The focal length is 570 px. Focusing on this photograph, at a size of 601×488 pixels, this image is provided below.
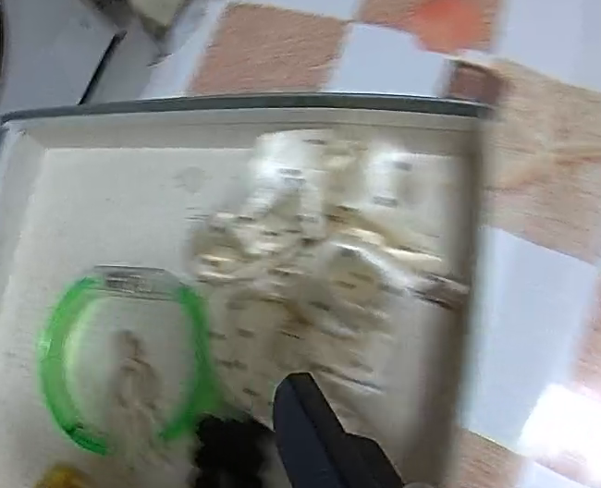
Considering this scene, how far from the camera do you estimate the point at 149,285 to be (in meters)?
0.212

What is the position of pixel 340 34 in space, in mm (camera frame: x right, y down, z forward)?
(21, -88, 235)

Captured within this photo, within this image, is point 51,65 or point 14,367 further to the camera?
point 51,65

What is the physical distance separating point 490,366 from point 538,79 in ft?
0.356

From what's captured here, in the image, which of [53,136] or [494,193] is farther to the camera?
[53,136]

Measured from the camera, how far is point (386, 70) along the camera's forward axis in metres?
0.224

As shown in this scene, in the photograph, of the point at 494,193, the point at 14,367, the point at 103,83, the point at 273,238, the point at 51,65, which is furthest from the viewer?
the point at 103,83

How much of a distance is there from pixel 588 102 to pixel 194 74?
173 millimetres

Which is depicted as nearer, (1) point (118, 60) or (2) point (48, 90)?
(2) point (48, 90)

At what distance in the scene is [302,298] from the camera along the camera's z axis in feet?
0.548

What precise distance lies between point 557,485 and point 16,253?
9.97 inches

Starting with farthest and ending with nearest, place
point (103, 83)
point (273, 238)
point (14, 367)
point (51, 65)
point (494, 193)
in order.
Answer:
point (103, 83) > point (51, 65) > point (14, 367) > point (494, 193) > point (273, 238)

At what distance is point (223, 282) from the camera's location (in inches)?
7.29

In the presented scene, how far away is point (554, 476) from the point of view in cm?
16.7

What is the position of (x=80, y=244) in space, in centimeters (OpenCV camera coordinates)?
(-9.7, 0.0, 23.9)

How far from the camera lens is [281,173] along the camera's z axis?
16.9 centimetres

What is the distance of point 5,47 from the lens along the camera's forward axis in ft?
2.600

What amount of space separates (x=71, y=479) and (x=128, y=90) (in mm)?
924

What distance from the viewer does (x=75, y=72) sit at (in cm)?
95.9

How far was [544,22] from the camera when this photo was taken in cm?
21.0

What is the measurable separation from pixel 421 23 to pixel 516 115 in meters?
0.056

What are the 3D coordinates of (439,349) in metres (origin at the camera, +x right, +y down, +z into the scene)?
(0.048, 0.035, 0.187)

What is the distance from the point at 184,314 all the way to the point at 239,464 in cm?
6.1
